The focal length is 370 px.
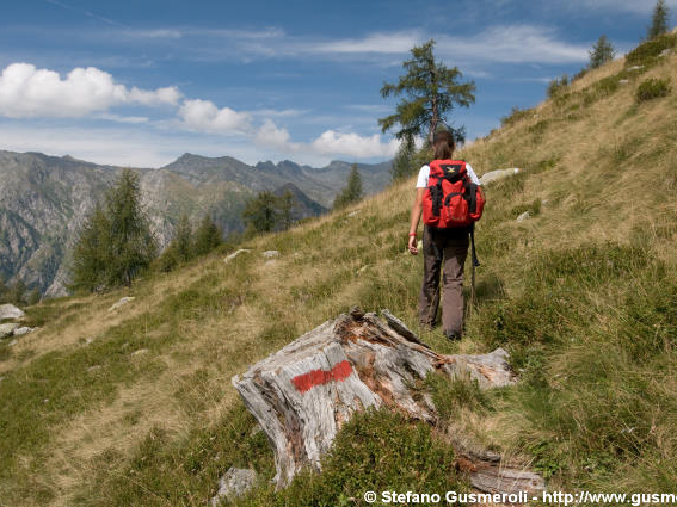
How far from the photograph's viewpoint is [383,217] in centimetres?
1411

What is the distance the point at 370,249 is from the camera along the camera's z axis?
11187 mm

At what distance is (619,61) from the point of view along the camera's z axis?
68.9ft

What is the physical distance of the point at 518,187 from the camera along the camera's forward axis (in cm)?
1112

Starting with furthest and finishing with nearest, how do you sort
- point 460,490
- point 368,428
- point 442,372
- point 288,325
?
point 288,325 > point 442,372 > point 368,428 > point 460,490

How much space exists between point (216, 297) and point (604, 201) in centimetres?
1083

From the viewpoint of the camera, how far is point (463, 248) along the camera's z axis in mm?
5331

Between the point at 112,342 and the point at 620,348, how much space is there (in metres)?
13.5

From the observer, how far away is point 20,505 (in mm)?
5723

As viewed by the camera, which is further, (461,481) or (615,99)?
(615,99)

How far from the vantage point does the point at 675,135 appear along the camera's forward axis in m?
7.95

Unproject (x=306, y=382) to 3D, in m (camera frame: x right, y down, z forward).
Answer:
(-0.33, 1.31, 3.74)

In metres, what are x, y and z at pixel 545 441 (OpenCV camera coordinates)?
(1.59, 1.45, 2.93)

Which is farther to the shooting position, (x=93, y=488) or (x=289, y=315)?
(x=289, y=315)

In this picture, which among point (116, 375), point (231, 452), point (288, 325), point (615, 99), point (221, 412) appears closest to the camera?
point (231, 452)

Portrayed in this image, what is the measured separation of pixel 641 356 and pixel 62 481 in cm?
783

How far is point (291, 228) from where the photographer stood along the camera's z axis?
19.6 metres

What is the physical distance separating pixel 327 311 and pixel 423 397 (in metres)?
4.23

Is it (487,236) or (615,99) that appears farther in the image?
(615,99)

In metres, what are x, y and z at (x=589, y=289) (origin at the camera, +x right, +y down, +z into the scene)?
(3.07, 0.44, 4.69)

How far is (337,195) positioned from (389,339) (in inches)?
3001

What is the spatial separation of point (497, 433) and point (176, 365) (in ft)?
25.3

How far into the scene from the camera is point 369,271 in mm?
9286
